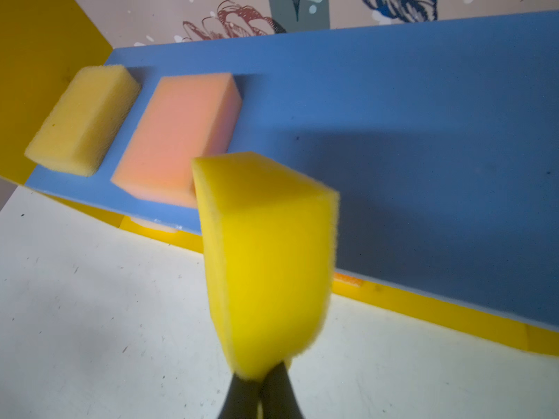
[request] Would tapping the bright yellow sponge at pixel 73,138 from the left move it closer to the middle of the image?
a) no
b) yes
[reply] b
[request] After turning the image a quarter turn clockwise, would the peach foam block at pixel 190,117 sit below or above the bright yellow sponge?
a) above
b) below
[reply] b
